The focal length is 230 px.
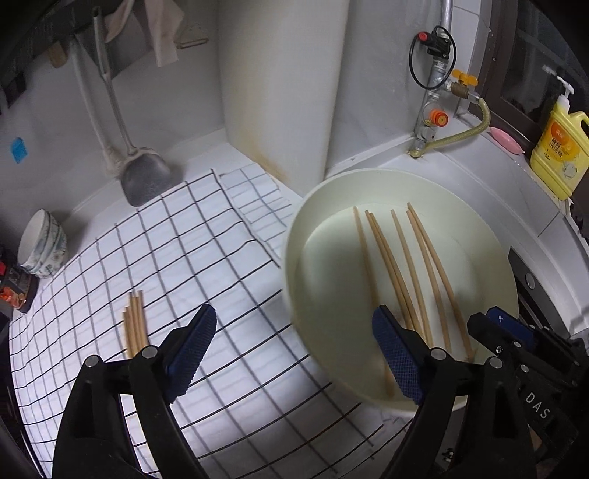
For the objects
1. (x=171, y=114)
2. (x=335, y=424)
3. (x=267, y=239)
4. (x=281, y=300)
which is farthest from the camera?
(x=171, y=114)

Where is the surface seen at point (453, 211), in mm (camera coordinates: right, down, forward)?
(233, -51, 269)

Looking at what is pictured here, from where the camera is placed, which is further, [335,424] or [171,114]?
[171,114]

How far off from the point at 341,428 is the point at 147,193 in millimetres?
421

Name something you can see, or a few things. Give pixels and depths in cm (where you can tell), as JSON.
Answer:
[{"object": "checked cloth", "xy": [184, 258], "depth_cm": 28.1}, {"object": "yellow detergent bottle", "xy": [560, 147]}, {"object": "metal spatula", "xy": [147, 181], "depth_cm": 30.3}, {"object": "cream round basin", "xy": [295, 236], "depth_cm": 22.6}]

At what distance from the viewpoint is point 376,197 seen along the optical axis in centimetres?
30.0

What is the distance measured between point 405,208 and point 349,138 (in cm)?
13.7

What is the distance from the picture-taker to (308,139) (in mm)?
270

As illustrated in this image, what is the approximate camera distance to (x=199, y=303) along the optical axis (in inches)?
9.74

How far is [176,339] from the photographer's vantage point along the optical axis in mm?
77

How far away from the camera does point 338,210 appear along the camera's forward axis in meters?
0.29

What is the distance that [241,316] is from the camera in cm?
24.2

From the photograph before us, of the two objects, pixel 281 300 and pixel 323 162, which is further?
pixel 323 162

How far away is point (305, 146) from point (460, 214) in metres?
0.24

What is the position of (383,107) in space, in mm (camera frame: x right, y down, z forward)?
(151, -234, 307)

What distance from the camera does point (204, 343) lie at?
3.65 inches

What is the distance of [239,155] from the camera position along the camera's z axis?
427mm

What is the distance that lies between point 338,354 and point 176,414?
19.0cm
